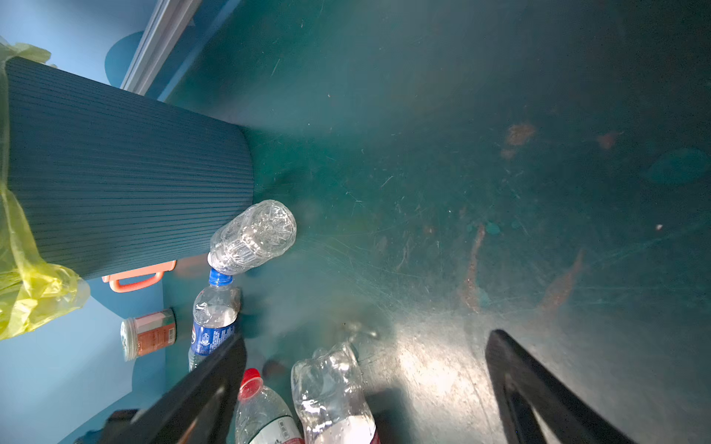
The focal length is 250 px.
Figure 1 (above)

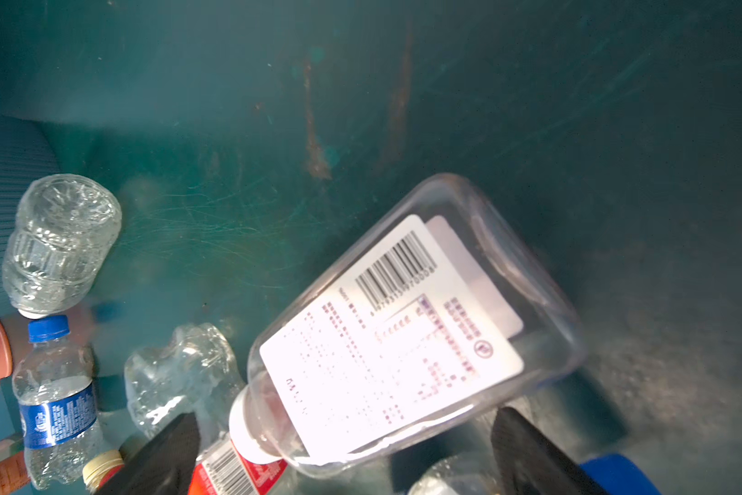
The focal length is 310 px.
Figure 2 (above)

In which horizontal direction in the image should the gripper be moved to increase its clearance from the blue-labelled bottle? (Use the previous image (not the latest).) right
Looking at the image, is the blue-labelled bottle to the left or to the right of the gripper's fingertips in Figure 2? left
